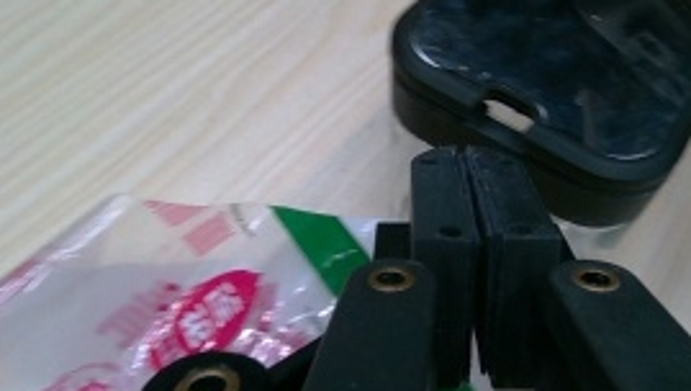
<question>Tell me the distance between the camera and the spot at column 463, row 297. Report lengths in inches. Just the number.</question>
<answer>3.1</answer>
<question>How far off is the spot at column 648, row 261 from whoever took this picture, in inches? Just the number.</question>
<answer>7.6</answer>
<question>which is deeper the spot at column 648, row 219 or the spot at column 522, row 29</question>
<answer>spot at column 648, row 219</answer>
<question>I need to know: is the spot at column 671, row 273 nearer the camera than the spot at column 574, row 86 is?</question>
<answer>nope</answer>
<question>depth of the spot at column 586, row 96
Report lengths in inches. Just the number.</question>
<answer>4.7</answer>
